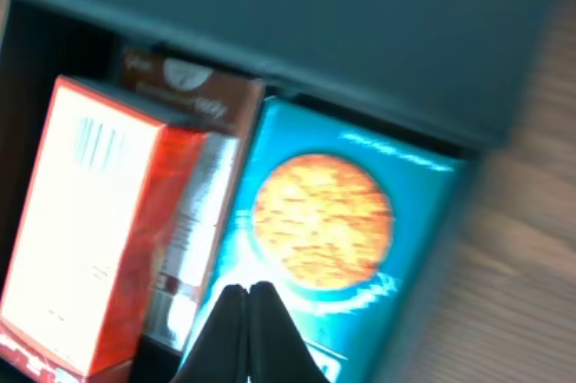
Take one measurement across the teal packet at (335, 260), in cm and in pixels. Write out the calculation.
Physical size ≈ 7.6 cm
Endpoints: (227, 226), (408, 284)
Apparent size = √((408 − 227)² + (284 − 226)²) = 190 px
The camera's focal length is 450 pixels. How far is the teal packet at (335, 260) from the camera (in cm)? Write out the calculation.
Depth = focal length × physical size / apparent size = 450 × 7.6 / 190 = 18.0 cm
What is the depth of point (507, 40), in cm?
13.8
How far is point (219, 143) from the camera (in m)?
0.213
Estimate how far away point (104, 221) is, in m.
0.185
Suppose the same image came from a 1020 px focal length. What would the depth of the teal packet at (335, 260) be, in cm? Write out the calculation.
Depth = focal length × physical size / apparent size = 1020 × 7.6 / 190 = 40.8 cm
